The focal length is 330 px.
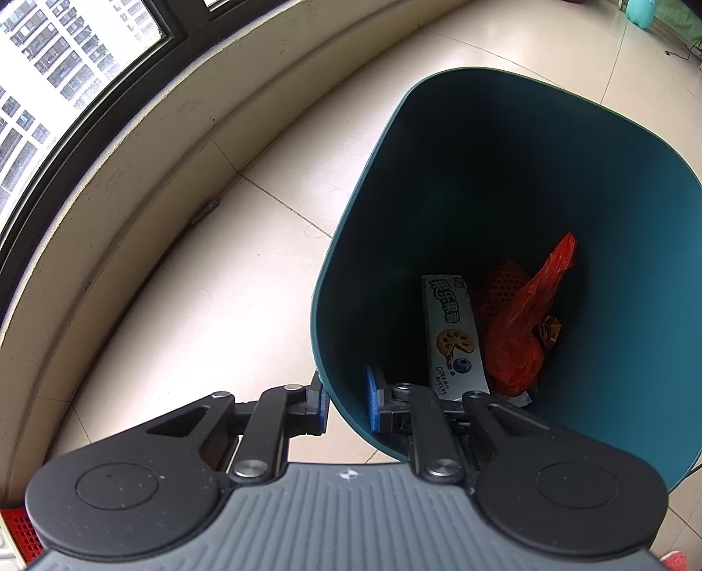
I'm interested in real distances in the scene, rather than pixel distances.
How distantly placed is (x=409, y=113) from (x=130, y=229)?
49.3 centimetres

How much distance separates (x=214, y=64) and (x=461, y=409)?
55.5 centimetres

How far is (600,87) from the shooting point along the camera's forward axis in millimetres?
494

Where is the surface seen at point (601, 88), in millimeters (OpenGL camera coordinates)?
(586, 491, -493)

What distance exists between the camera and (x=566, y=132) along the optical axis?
169 millimetres

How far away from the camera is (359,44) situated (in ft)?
1.79

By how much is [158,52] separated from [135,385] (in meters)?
0.56

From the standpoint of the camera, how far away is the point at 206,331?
469 mm

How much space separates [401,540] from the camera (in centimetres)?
4.2

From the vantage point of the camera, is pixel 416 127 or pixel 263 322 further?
pixel 263 322

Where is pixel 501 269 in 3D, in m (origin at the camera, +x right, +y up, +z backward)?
(0.158, 0.028, -0.330)

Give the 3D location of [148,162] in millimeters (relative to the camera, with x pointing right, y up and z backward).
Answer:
(-319, 207, -411)

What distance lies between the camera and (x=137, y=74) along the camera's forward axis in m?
0.34

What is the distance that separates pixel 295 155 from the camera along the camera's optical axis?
1.760ft

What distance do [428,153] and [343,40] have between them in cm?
53.6

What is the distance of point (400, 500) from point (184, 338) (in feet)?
1.66

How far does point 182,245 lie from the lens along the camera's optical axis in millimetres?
523

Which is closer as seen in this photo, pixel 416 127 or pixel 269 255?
pixel 416 127

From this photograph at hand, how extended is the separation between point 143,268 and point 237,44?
1.369ft

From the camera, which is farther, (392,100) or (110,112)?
(392,100)

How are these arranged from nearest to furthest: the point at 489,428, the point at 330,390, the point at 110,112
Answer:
the point at 489,428 < the point at 330,390 < the point at 110,112

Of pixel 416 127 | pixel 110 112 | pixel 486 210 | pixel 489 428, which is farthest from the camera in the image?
pixel 110 112

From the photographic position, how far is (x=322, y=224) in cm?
48.6
